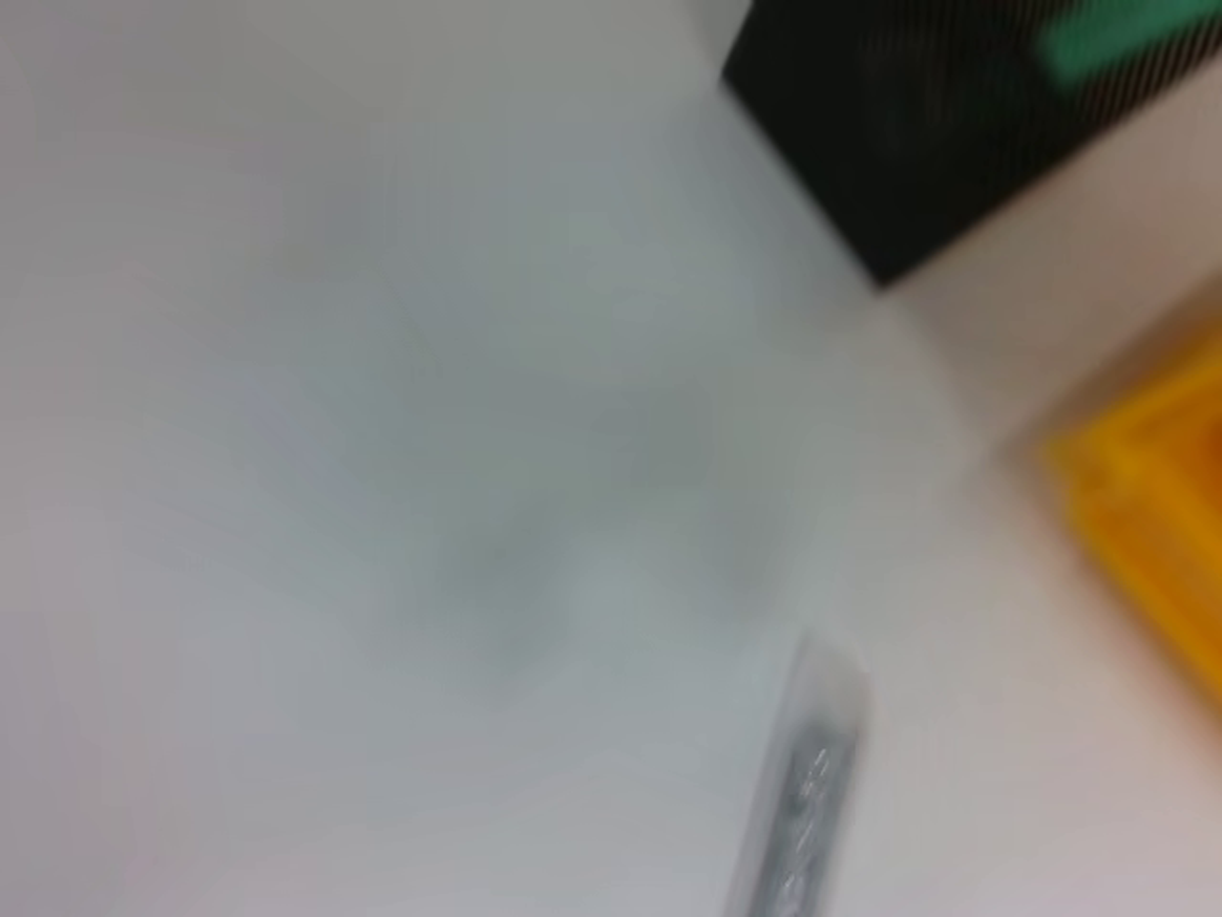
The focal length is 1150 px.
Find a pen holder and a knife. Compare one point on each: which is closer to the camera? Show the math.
Pen holder: pixel (936, 115), depth: about 22.4 cm
Knife: pixel (802, 805), depth: about 27.8 cm
Compare the depths: 22.4 < 27.8
Closer: pen holder
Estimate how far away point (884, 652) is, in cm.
28.4
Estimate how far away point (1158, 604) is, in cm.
26.4
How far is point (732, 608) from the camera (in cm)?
28.1
